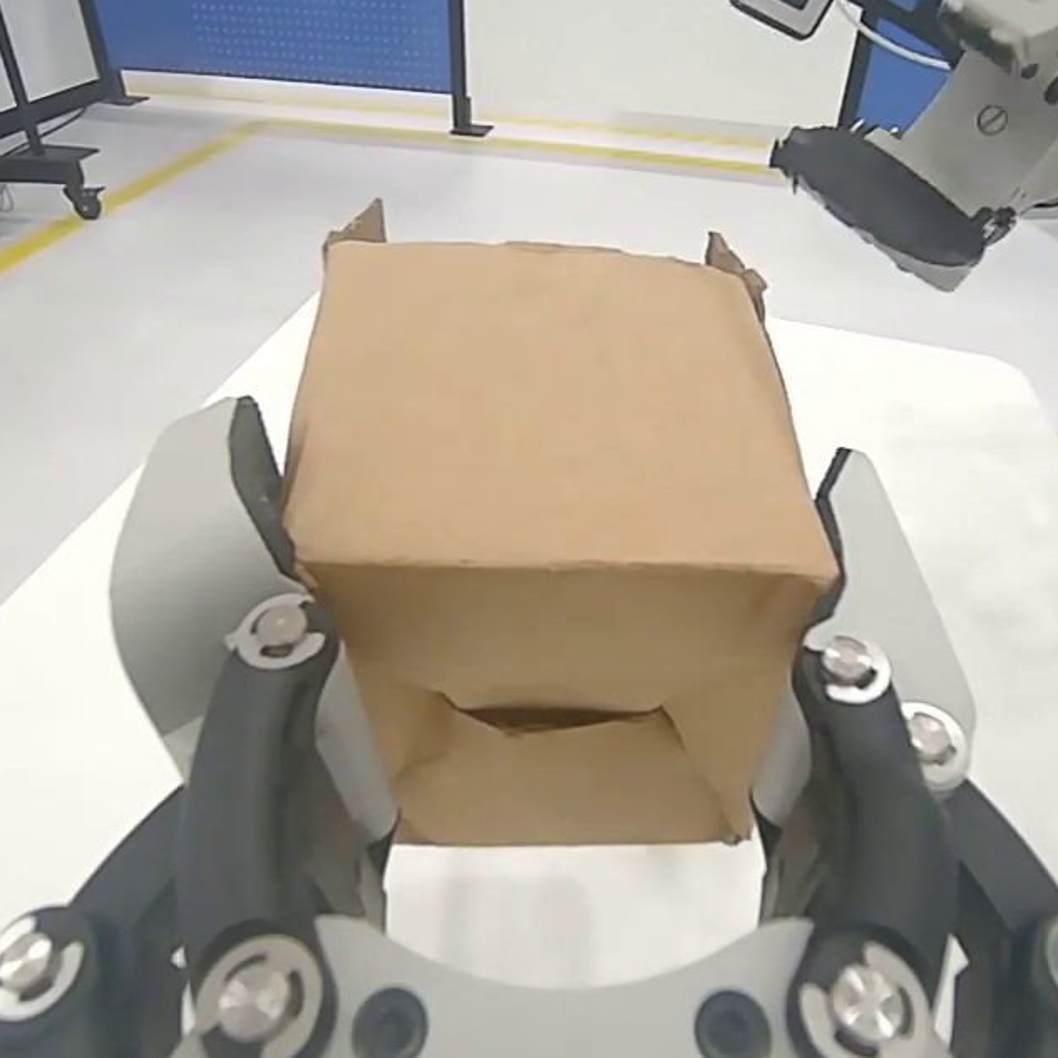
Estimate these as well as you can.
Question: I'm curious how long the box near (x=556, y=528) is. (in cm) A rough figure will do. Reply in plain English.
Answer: Measured end to end, the box near (x=556, y=528) is approximately 10cm.

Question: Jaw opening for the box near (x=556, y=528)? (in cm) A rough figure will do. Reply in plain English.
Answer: The box near (x=556, y=528) measures 7cm across.

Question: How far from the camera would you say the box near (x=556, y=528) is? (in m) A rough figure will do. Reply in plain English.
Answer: The box near (x=556, y=528) lies at roughly 0.10m from the camera.

